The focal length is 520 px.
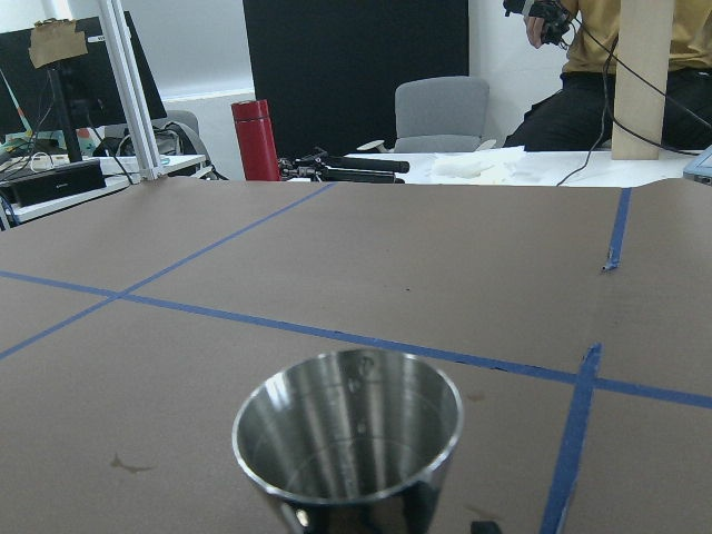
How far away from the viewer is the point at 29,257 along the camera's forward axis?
625 mm

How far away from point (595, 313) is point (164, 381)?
0.297 metres

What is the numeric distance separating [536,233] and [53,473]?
43.6 centimetres

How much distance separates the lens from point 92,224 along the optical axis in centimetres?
73.4

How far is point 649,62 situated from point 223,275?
100.6 centimetres

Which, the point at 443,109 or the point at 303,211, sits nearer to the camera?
the point at 303,211

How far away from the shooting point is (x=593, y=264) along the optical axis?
431mm

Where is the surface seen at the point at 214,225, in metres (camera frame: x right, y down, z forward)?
(-0.181, -0.057, 0.658)

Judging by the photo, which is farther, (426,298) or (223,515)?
(426,298)

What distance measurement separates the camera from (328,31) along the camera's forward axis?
2.543 m

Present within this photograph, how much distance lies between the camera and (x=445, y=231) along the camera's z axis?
1.778ft

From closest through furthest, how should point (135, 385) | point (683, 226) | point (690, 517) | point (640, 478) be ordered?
point (690, 517)
point (640, 478)
point (135, 385)
point (683, 226)

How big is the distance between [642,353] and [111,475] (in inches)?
12.07

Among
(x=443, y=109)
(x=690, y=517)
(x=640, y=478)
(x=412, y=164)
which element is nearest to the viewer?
(x=690, y=517)

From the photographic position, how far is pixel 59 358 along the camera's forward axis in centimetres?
38.7

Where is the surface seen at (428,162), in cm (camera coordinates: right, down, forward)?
(18.4, -27.4, 132.3)

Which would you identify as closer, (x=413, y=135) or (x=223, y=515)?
(x=223, y=515)

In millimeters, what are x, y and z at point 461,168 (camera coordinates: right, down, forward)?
(231, -224, 1143)

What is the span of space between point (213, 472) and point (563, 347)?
0.220 meters

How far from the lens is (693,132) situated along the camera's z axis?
4.154ft

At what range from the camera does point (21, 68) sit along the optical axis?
66.12 inches

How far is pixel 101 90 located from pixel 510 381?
68.35 inches

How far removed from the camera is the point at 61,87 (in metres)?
1.611
